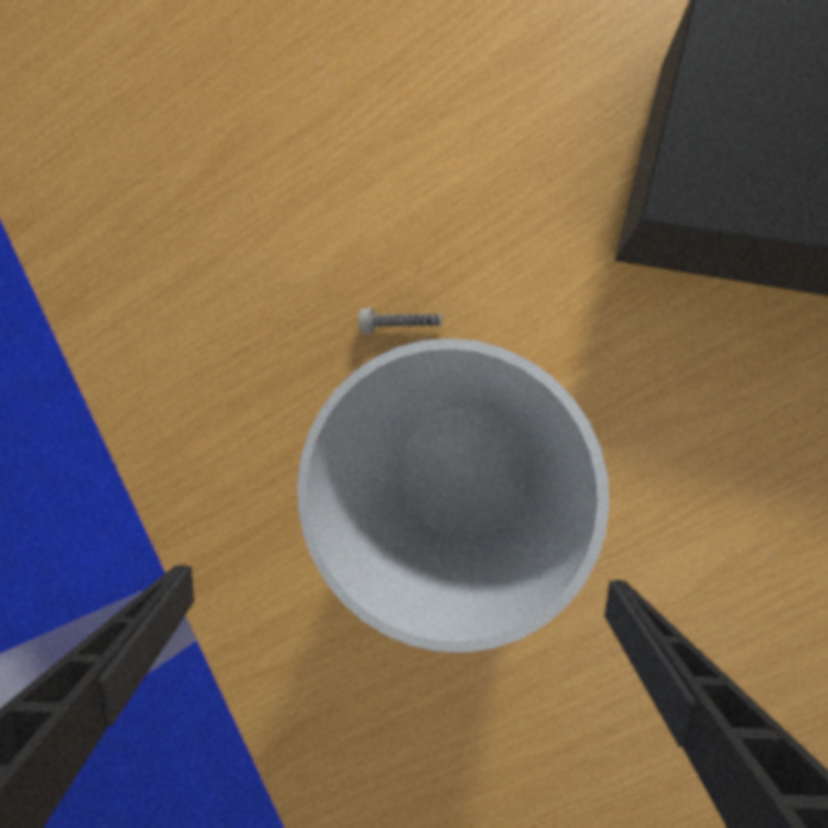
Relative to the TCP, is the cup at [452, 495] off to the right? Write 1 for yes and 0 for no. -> 1
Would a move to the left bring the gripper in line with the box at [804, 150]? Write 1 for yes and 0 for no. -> 0
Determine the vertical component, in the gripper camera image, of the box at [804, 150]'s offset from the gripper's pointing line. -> 11.2 cm up
